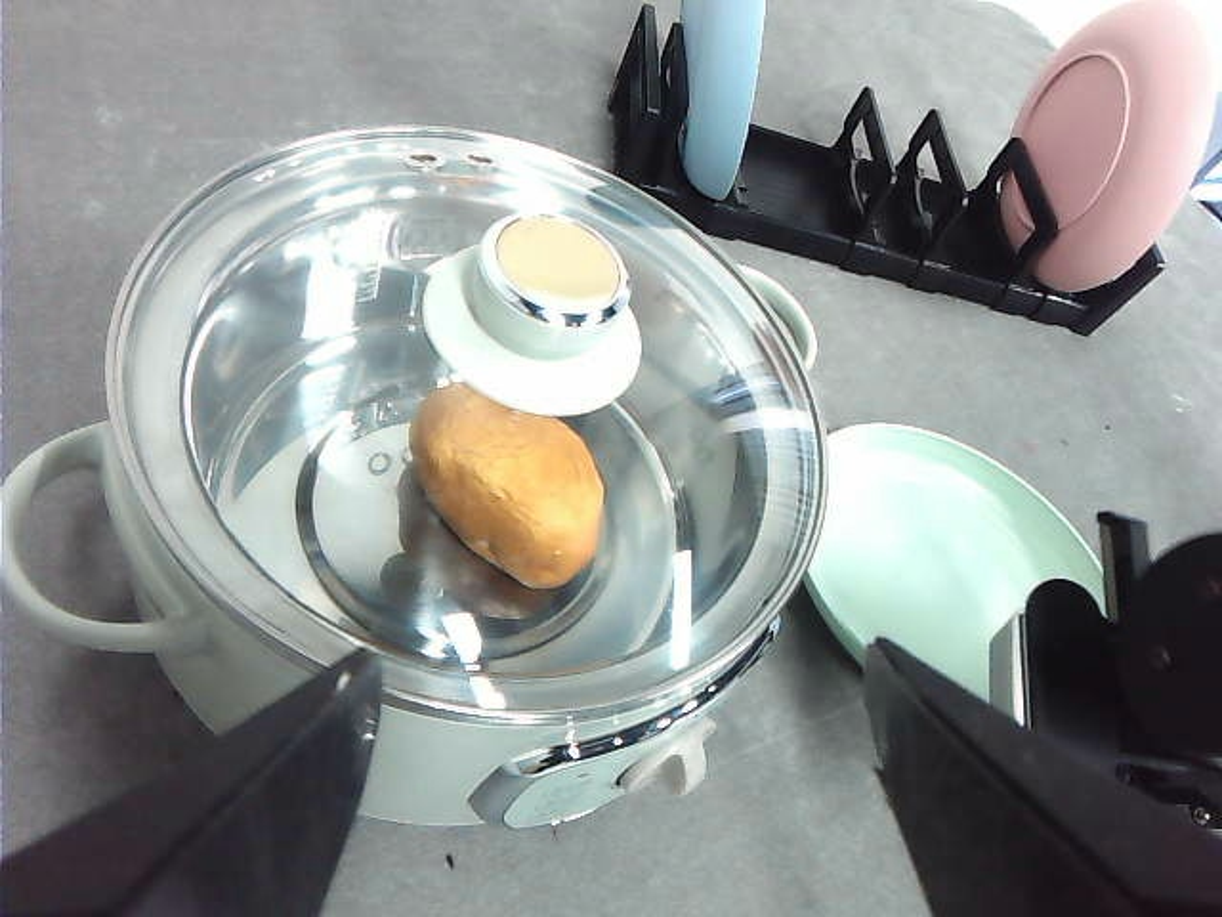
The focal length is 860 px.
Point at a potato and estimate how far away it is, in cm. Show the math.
Location: (506, 484)
Opposite edges: (412, 420), (601, 540)
Span in the image = √((601 − 412)² + (540 − 420)²) = 224 px
Real span ≈ 8.8 cm
Distance = focal length × real span ÷ span in the image = 860 × 8.8 ÷ 224 = 33.8 cm
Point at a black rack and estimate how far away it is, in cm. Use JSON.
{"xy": [860, 201], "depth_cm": 65.8}
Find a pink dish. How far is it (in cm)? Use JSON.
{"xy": [1108, 134], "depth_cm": 59.6}
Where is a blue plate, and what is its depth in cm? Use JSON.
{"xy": [724, 86], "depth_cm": 49.2}
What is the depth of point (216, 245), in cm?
29.7
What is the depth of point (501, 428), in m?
0.332
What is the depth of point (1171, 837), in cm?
7.6
